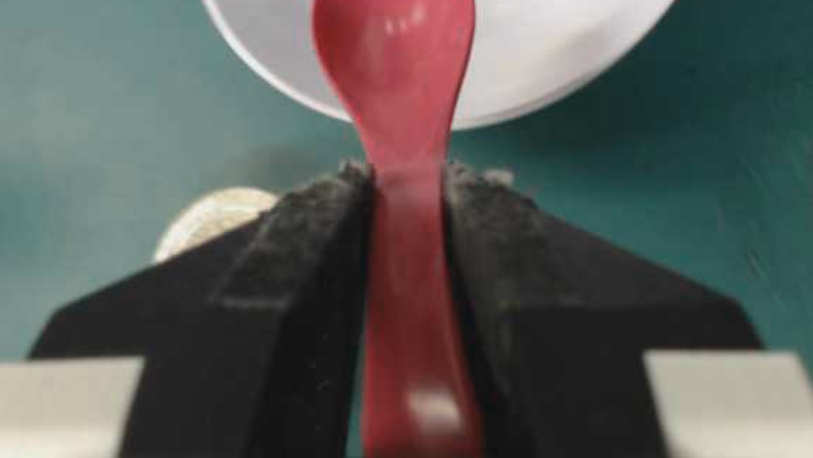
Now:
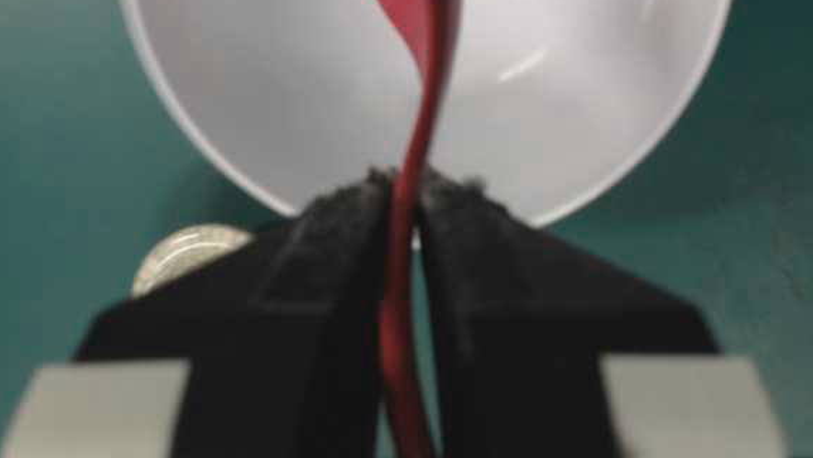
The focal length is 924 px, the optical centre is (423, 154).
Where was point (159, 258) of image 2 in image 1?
[184, 222]
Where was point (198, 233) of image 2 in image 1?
[226, 196]
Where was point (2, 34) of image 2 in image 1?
[67, 49]
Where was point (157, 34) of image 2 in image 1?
out of view
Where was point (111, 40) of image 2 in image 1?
[165, 48]
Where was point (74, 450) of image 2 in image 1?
on the gripper
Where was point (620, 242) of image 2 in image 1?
[651, 213]
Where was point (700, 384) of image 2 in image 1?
on the gripper
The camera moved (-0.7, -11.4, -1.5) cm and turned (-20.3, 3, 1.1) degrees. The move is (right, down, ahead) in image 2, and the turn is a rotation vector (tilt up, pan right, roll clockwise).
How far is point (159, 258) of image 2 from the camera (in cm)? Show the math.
Same point in image 1: (184, 222)
Lens distortion: small
Without the rotation = (184, 222) rotated by (20.3, -3, -1.1) degrees = (119, -109)
Disparity in y = -109 - 258 = -367 px
Pixels from centre = -109 - 154 = -263 px
Depth = (focal length * move down - pixels from centre * move ahead) / disparity = (924 * (-11.4) - (-263) * (-1.5)) / (-367) = (-10533.6 - 394.5) / (-367) = -10928.1 / (-367) = 29.8 cm
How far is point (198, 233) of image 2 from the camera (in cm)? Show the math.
Same point in image 1: (226, 196)
Lens distortion: small
Without the rotation = (226, 196) rotated by (20.3, -3, -1.1) degrees = (161, -138)
Disparity in y = -138 - 233 = -371 px
Pixels from centre = -138 - 154 = -292 px
Depth = (focal length * move down - pixels from centre * move ahead) / disparity = (924 * (-11.4) - (-292) * (-1.5)) / (-371) = (-10533.6 - 438) / (-371) = -10971.6 / (-371) = 29.6 cm
